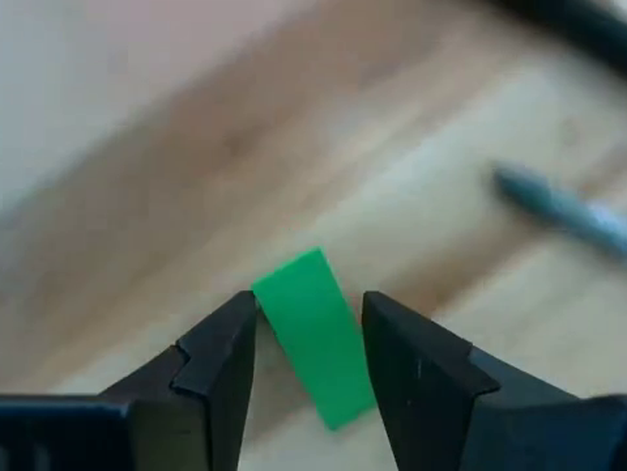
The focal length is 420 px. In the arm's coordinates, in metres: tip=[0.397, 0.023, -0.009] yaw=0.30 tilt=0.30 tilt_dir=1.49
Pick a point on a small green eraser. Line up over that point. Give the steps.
Small green eraser: pixel (312, 332)
Spot straight below the gripper: (316, 313)
Gap right in the image ~ -0.001 m
Gap up in the image ~ -0.004 m
Image right, in the arm's axes = (cos(yaw), sin(yaw)) = (cos(0.30), sin(0.30)) = (0.955, 0.296)
Image up, in the arm's axes = (-sin(yaw), cos(yaw)) = (-0.296, 0.955)
Move = gap right * image right + gap up * image up = -0.001 * (0.955, 0.296) + (-0.004) * (-0.296, 0.955) = (0.000, -0.004) m
New position = tip + move = (0.397, 0.023) + (0.000, -0.004) = (0.397, 0.019) m
Length of the move = sqrt(0.000**2 + (-0.004)**2) = 0.004 m
Already lined up (within 0.02 m)? 0.004 < 0.02, so yes
